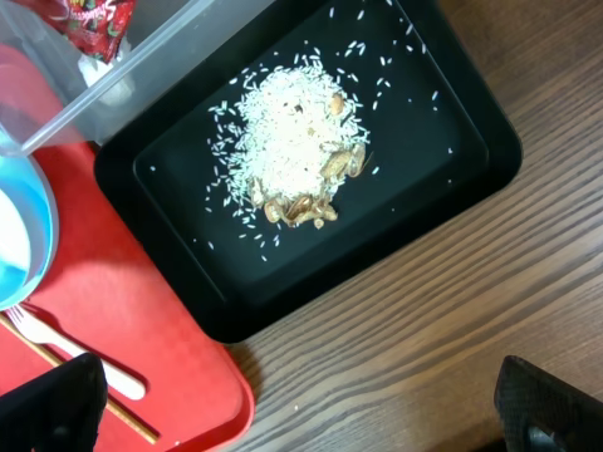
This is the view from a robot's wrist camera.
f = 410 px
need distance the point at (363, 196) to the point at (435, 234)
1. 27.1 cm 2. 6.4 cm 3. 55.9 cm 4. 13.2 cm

2

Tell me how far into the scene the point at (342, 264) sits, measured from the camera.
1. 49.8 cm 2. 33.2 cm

2

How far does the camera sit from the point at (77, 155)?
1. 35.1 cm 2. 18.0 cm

1

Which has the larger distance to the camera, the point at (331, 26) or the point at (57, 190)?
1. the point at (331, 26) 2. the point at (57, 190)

2

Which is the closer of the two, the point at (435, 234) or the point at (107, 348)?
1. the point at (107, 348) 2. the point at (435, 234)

2

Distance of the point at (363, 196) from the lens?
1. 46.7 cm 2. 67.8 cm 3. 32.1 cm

3

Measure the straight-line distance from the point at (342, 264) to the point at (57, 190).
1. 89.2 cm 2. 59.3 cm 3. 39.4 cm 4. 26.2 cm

4

